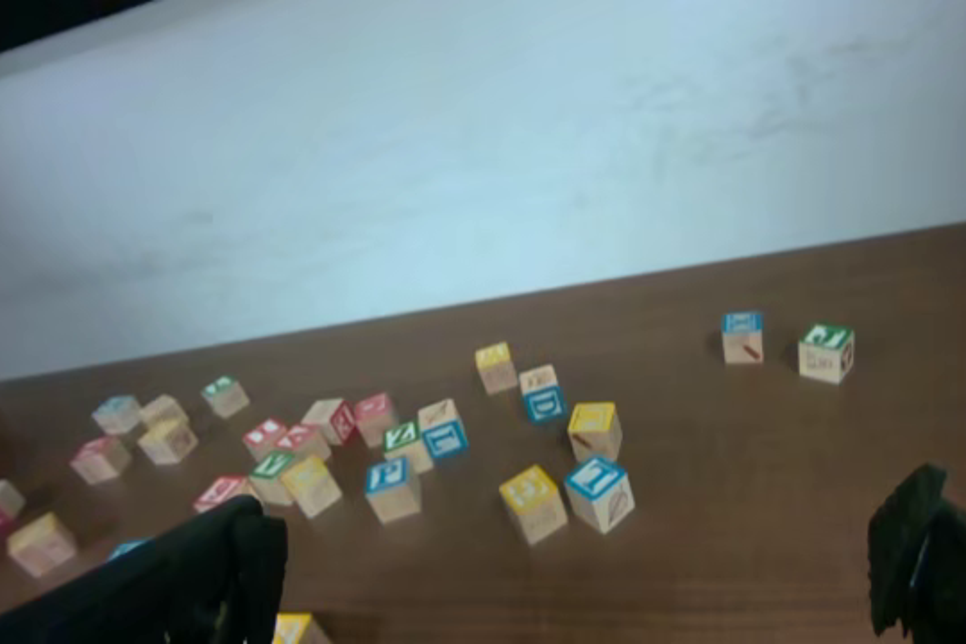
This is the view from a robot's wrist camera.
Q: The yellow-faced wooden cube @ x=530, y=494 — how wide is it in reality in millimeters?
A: 33 mm
